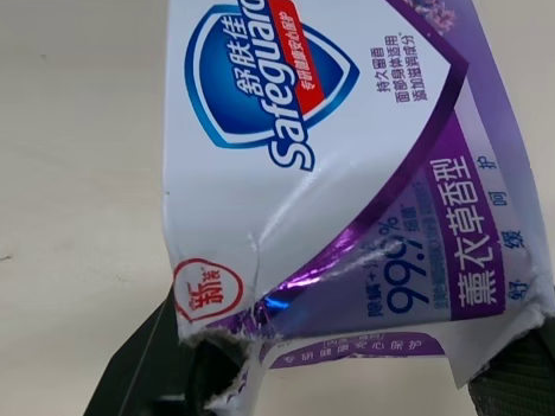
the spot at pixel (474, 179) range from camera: 6.8 centimetres.
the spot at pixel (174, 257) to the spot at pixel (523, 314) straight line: 5.0 centimetres.
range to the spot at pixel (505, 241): 6.3 centimetres.
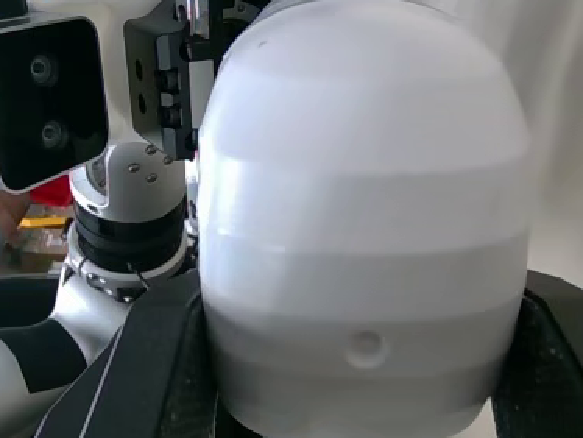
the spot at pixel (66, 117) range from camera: 17.6 centimetres.
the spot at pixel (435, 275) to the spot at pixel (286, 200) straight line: 1.9 centimetres.
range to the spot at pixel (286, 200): 6.9 centimetres.
